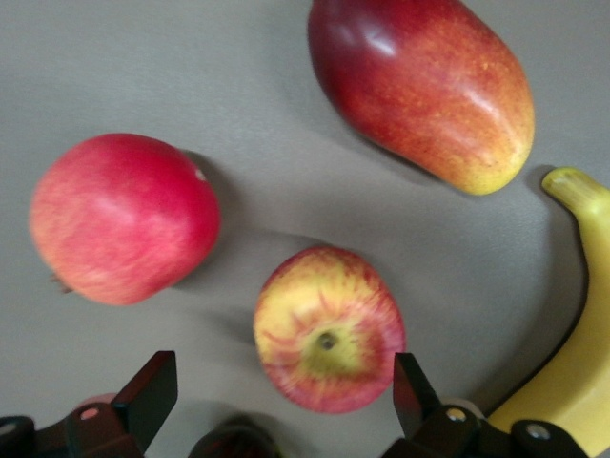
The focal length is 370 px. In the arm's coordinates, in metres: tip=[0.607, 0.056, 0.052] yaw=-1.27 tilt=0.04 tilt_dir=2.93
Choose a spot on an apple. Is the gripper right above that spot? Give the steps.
Apple: pixel (328, 342)
Where the gripper would land: (284, 372)
Error right in the picture ≈ 0.019 m
Error up in the picture ≈ 0.015 m
Picture right, in the arm's axes = (cos(yaw), sin(yaw)) = (cos(-1.27), sin(-1.27)) = (0.296, -0.955)
Picture up, in the arm's axes = (-sin(yaw), cos(yaw)) = (0.955, 0.296)
Move = error right * picture right + error up * picture up = 0.019 * (0.296, -0.955) + 0.015 * (0.955, 0.296) = (0.020, -0.014) m
New position = tip + move = (0.607, 0.056) + (0.020, -0.014) = (0.627, 0.042) m
Distance to move = sqrt(0.020^2 + (-0.014)^2) = 0.024 m
Lined up (within 0.02 m)? 0.024 >= 0.02, so no
